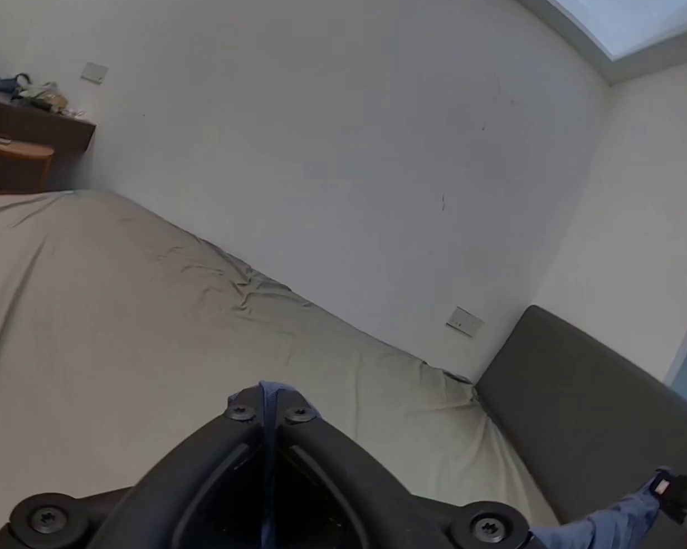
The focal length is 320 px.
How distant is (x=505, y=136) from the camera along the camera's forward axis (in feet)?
4.111

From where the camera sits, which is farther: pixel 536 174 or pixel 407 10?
pixel 536 174

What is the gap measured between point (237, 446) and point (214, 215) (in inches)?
51.85

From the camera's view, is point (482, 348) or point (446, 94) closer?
point (446, 94)

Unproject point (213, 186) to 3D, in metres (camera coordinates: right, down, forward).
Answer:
(-0.541, -0.371, 1.219)

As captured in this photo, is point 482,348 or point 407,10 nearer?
point 407,10

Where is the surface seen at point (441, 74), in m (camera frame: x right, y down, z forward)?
(0.470, -0.847, 1.177)

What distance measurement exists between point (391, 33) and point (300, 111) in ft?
1.844

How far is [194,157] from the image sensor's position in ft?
3.885

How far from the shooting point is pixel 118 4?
0.941 metres

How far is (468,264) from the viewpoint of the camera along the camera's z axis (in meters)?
1.364

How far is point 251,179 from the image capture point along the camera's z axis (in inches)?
48.22

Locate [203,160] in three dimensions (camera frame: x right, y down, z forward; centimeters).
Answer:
(-58.3, -48.8, 118.9)

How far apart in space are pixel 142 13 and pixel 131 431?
1794 millimetres

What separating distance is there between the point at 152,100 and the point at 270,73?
1.845 feet

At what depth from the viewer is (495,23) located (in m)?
1.129

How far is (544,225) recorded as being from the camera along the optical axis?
1.351 metres

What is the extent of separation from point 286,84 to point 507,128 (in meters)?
1.003

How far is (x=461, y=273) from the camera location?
1.371 meters

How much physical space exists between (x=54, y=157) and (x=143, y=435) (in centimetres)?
137.0

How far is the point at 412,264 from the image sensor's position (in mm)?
1347
